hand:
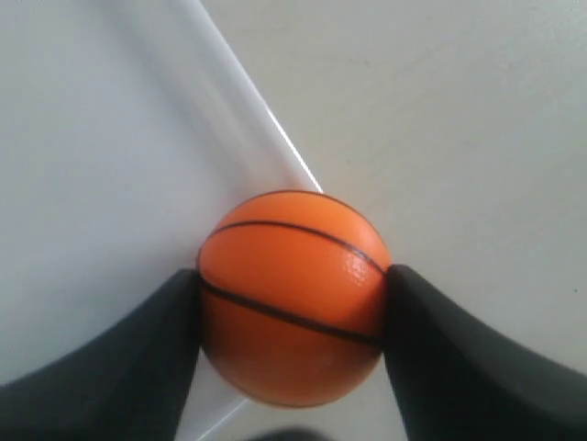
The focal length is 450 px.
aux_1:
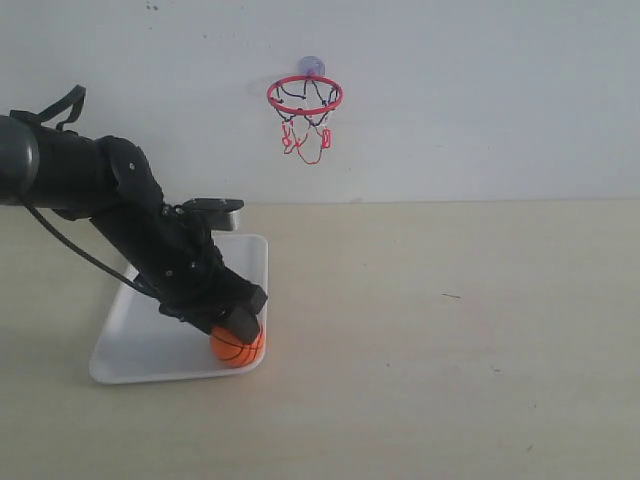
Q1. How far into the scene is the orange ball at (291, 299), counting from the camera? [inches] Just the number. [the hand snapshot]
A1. 4.0

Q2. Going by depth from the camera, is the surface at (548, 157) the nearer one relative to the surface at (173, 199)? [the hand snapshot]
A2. No.

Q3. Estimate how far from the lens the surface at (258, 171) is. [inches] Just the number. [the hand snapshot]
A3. 6.2

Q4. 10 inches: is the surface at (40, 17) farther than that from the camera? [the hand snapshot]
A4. No.

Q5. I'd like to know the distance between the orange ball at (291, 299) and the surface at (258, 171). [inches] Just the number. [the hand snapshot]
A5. 2.5

